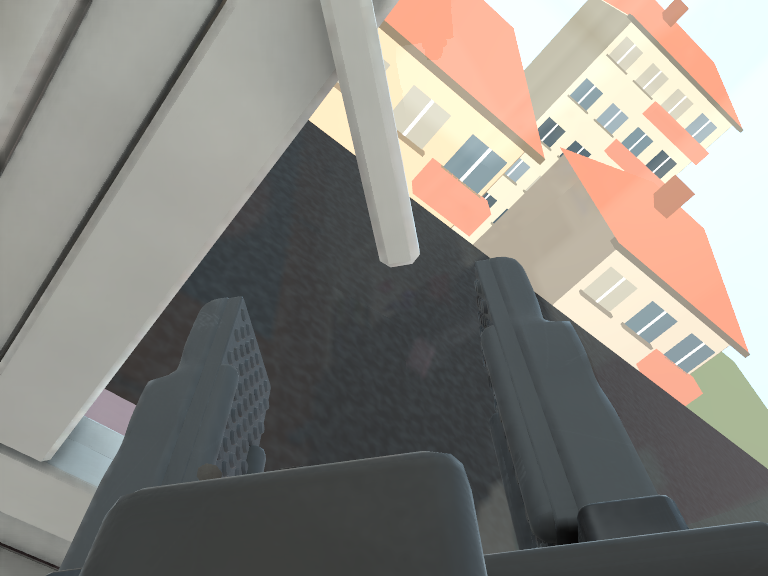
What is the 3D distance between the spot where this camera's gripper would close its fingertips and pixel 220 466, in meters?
0.052

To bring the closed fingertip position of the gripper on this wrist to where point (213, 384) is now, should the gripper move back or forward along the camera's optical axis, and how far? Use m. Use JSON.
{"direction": "back", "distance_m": 0.035}

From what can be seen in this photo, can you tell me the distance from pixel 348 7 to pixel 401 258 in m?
0.093

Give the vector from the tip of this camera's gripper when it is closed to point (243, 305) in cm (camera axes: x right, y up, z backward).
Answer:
(-2.9, 0.5, 0.6)

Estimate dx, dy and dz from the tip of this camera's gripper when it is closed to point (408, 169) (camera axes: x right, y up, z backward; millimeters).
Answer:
(692, 3337, -18109)

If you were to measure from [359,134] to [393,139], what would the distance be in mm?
12

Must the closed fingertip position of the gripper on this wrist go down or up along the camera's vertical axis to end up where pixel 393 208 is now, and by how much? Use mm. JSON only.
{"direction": "up", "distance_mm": 39}

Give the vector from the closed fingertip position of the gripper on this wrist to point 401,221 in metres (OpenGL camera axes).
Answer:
(0.011, 0.035, -0.087)

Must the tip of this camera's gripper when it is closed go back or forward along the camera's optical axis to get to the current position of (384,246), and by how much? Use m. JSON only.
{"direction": "forward", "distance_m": 0.093}

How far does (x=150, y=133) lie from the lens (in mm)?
269

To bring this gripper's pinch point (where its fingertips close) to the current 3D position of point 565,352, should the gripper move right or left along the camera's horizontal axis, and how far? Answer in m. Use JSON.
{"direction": "right", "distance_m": 0.036}

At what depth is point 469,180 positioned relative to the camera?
18371 millimetres

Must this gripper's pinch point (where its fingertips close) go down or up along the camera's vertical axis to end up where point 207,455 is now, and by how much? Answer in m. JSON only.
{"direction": "down", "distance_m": 0.018}

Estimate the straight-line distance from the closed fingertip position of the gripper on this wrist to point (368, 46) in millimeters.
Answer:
103

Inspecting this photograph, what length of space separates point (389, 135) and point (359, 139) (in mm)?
11

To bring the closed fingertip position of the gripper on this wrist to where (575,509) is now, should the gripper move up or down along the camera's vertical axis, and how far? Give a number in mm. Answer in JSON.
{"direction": "down", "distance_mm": 20}

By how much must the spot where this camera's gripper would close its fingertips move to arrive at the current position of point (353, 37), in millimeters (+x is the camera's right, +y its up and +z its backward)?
(-6, 90, -52)

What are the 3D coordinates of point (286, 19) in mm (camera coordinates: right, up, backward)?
(-36, 100, -243)

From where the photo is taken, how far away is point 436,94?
17137 mm

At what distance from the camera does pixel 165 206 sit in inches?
11.22
